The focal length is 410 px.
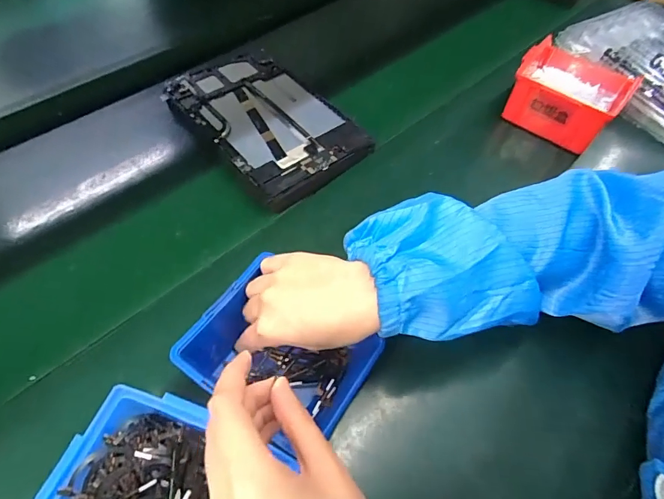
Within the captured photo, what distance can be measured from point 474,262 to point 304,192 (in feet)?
0.764

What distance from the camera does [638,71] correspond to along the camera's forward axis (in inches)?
21.90

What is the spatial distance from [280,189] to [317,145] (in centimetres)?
7.7

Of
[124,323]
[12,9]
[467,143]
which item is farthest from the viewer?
[12,9]

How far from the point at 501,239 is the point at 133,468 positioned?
0.956 feet

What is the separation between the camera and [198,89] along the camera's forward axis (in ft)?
1.746

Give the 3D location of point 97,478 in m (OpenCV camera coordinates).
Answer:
(-0.145, 0.142, 0.254)

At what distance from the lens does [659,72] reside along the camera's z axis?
1.838 ft

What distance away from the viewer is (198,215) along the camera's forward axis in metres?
0.439

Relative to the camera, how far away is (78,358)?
36.4cm

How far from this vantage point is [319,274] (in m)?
0.291

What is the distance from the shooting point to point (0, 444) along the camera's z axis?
1.057 feet

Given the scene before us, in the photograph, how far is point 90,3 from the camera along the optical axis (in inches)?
27.49

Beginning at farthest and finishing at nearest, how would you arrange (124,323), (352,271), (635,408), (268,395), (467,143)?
(467,143) → (124,323) → (635,408) → (352,271) → (268,395)

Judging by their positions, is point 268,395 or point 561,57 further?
point 561,57

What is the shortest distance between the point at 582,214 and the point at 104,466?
0.383m

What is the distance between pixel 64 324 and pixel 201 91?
323mm

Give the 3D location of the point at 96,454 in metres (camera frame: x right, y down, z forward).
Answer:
(-0.150, 0.131, 0.262)

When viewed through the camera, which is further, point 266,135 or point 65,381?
point 266,135

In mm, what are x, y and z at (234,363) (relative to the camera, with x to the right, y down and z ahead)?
(-51, 59, 216)

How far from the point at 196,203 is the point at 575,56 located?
537mm

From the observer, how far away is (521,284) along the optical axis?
301 mm

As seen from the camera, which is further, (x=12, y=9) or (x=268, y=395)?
(x=12, y=9)
